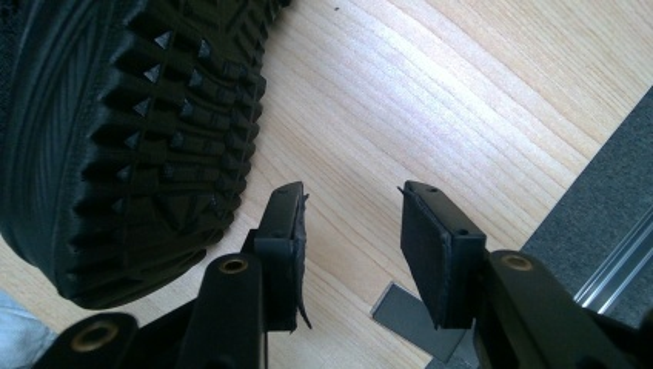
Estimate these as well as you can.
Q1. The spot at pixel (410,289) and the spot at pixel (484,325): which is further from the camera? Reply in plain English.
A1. The spot at pixel (410,289), I'd say.

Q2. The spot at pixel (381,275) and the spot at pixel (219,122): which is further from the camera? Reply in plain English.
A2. The spot at pixel (381,275), I'd say.

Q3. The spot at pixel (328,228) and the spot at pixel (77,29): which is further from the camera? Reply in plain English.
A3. The spot at pixel (328,228), I'd say.

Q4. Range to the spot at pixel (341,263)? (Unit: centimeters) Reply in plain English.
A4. The depth is 17.0 cm.

